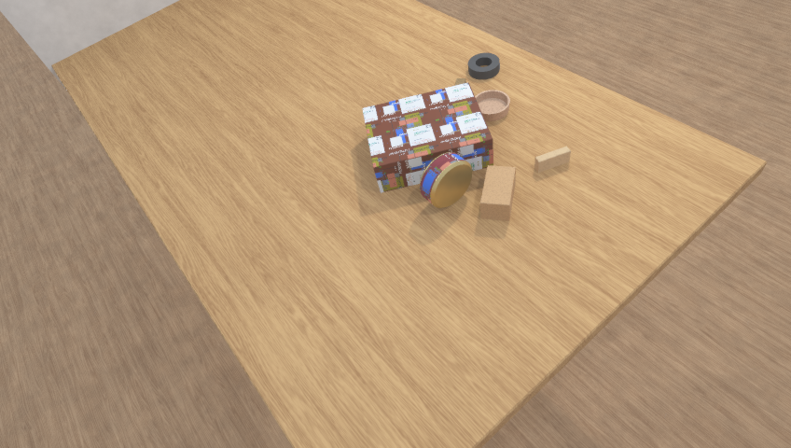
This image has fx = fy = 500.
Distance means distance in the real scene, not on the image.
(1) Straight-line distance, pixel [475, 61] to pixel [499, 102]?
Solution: 122 mm
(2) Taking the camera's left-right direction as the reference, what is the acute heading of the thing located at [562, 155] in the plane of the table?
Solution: 17°
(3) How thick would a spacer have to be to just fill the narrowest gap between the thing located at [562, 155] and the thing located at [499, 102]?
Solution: 133 mm
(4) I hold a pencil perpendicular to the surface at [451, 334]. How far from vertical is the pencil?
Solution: 0°
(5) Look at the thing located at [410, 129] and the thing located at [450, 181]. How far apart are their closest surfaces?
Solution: 12 mm
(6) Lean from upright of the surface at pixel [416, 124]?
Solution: 90°
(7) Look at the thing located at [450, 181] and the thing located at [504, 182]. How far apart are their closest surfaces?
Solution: 21 mm
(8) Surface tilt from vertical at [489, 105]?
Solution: 90°
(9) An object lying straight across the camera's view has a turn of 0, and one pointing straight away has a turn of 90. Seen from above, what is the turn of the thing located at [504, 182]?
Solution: 75°
